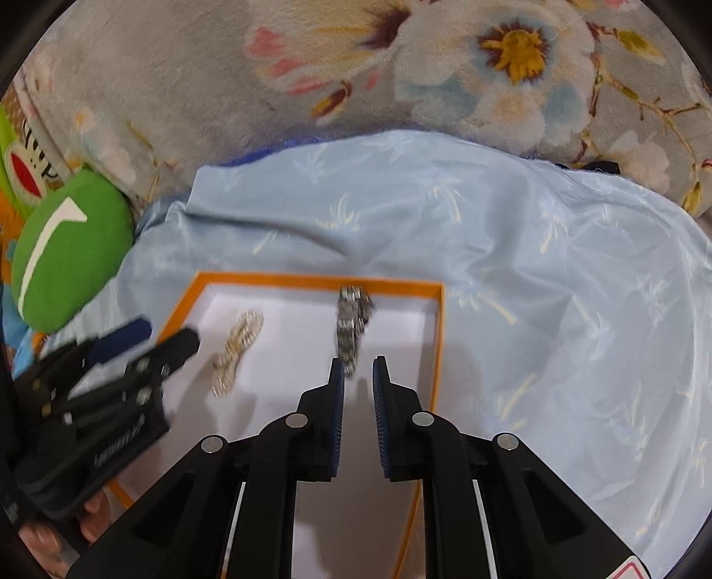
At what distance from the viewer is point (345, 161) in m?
0.244

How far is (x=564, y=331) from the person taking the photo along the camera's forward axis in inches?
5.61

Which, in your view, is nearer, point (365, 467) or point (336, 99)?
point (365, 467)

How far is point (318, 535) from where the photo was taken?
108 mm

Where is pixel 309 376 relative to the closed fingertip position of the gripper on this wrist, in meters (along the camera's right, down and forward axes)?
(-0.032, 0.014, 0.045)

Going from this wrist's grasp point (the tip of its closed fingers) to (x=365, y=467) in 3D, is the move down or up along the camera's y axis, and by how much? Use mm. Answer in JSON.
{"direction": "down", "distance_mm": 55}

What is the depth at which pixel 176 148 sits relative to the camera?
283 mm

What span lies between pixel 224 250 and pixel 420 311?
214mm

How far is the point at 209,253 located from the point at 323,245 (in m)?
0.141

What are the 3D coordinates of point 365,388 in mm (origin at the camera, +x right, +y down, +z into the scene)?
(5, 54, 161)

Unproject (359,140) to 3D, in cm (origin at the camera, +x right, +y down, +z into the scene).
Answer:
(0.2, -16.2, 24.8)

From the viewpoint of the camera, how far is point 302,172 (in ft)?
0.836

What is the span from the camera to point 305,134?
0.275 meters

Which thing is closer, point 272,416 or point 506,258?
point 272,416

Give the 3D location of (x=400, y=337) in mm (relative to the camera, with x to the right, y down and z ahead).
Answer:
(28, 25, 180)

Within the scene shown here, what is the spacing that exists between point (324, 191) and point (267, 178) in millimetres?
75

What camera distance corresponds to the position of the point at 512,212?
0.185 m

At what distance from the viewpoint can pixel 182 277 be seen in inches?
10.57

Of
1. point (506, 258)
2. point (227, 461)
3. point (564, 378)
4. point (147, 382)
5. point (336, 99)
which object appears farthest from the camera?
point (336, 99)

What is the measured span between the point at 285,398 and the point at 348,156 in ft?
0.729

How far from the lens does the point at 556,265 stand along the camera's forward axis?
165mm

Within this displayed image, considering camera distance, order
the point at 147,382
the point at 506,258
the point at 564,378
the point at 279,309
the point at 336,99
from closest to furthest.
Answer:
the point at 147,382
the point at 564,378
the point at 506,258
the point at 279,309
the point at 336,99

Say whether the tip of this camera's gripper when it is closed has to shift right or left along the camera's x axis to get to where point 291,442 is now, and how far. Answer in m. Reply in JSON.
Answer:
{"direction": "left", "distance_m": 0.020}

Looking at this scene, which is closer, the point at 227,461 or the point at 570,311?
the point at 227,461

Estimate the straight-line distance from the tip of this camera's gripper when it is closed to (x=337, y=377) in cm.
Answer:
2.6

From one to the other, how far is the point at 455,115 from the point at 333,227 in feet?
0.588

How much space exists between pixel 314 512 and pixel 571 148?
0.417 m
